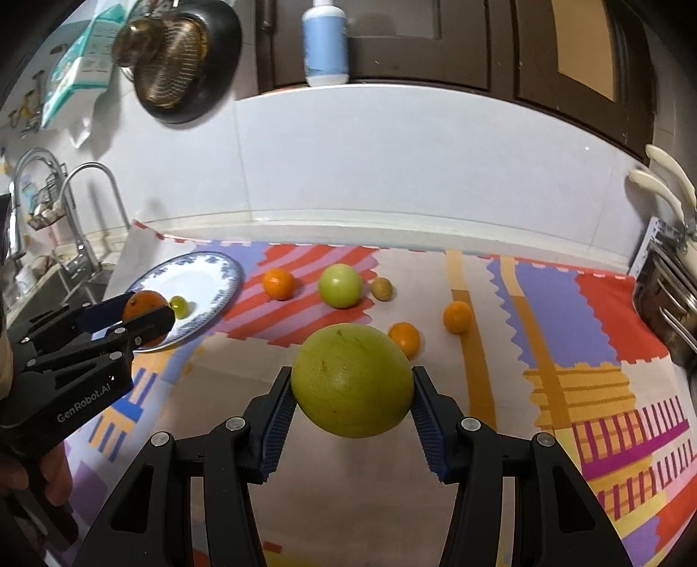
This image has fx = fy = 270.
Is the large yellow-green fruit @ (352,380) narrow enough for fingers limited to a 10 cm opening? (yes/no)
yes

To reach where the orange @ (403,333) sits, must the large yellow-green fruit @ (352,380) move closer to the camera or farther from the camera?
farther

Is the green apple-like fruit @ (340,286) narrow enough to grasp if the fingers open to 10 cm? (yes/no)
yes

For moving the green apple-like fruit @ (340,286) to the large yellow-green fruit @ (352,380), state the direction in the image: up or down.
down

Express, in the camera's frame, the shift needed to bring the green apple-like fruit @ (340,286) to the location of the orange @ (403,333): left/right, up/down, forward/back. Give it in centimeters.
right: 6.0 cm, down: 4.6 cm and back: 4.7 cm

